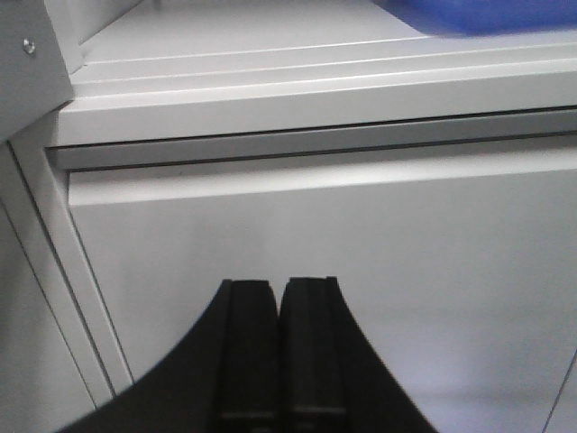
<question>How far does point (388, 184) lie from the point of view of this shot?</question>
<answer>Estimated at 0.308 m.</answer>
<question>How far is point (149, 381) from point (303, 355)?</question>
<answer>Around 0.027 m.</answer>
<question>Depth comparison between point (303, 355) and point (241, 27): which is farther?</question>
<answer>Point (241, 27) sits farther back.</answer>
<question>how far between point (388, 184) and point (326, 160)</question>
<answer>roughly 0.046 m</answer>
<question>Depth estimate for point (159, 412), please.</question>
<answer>0.065 m from the camera.</answer>
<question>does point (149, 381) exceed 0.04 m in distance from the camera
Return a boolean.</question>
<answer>True</answer>
